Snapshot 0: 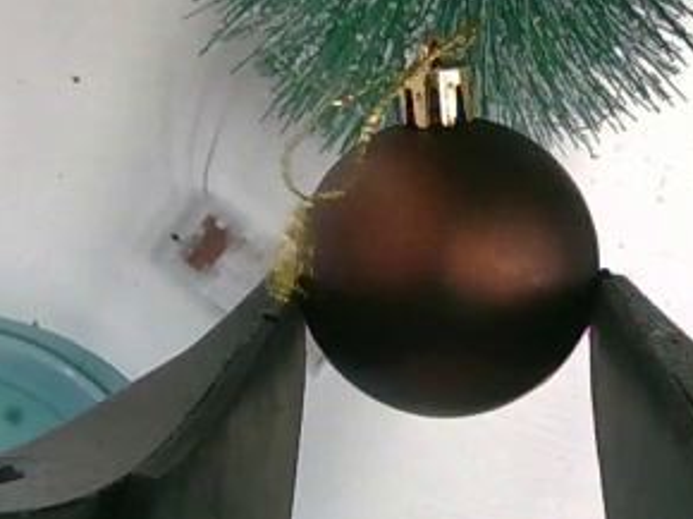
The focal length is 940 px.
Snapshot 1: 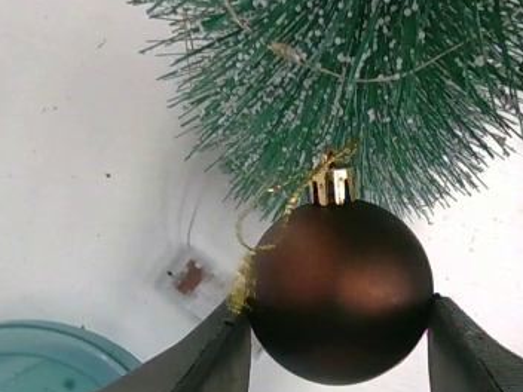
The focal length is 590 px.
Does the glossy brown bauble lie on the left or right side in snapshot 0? Right.
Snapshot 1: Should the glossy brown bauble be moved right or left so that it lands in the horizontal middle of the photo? Left.
